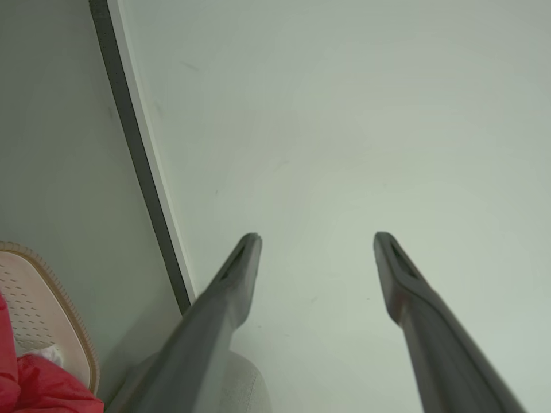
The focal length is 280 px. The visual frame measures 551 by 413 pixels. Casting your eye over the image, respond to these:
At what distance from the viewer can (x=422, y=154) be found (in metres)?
0.592

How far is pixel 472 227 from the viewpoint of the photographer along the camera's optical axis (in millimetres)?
635

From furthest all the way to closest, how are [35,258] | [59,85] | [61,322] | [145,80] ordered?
[145,80]
[59,85]
[61,322]
[35,258]

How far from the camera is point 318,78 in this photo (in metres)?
0.575

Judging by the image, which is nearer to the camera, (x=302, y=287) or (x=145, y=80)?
(x=145, y=80)

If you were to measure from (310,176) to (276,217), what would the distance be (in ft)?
0.463

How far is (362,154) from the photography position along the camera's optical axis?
2.032ft

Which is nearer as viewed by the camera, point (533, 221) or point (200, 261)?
point (533, 221)

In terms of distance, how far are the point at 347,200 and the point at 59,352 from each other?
0.601m

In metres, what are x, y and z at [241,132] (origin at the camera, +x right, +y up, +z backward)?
(-0.075, 0.167, -0.654)

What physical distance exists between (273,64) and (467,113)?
0.415 m

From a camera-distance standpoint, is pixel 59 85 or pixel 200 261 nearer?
pixel 59 85

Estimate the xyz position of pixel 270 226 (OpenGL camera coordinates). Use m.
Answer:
(-0.011, -0.053, -0.744)

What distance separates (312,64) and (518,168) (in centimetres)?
50.9

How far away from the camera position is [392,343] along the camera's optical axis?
84.3cm

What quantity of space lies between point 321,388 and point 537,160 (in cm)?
100.0

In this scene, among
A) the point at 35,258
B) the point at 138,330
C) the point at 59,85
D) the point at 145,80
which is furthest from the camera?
the point at 138,330

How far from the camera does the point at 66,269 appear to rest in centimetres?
56.5

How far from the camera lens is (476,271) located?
2.230ft

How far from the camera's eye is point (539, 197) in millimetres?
569

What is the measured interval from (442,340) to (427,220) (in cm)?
68.3

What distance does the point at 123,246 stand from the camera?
70.9 cm

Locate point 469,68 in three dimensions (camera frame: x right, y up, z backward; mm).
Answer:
(379, 274, -507)
